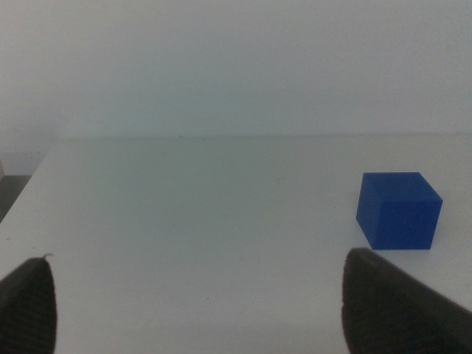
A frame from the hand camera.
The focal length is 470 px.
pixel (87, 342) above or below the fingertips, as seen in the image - below
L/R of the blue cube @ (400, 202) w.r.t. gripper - right
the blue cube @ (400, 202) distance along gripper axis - 0.253 m
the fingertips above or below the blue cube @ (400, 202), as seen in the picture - below
